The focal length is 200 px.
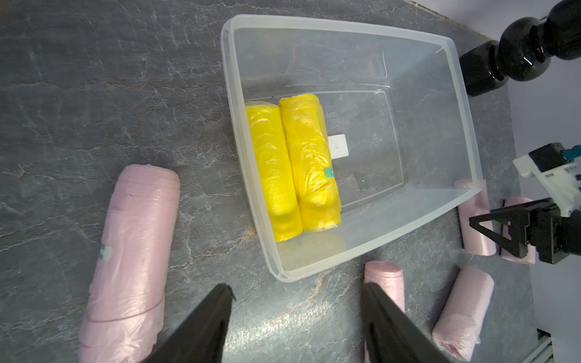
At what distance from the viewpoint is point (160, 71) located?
8.27 inches

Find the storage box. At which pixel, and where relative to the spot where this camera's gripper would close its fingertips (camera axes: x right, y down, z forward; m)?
(376, 125), offset (0.136, -0.130, 0.232)

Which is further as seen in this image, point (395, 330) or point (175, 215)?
point (175, 215)

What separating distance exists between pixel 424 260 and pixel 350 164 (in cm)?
21.5

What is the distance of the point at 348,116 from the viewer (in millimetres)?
304

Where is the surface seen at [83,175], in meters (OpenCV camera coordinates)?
(-0.185, -0.003, 0.180)

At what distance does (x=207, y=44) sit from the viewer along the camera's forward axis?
0.757 feet

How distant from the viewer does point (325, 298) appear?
267mm

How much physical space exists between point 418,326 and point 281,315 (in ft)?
0.816

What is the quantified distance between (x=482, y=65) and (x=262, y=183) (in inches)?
19.40

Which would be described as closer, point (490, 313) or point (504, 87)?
point (490, 313)

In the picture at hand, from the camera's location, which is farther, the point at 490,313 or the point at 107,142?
the point at 490,313

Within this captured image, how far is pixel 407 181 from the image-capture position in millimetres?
345

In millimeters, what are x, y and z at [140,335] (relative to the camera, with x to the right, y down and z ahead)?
(-113, 110, 152)

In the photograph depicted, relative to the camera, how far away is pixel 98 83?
0.189 meters

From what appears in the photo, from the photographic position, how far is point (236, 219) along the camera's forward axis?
22.9cm

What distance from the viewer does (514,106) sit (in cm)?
51.4

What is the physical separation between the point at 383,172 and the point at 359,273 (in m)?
0.148
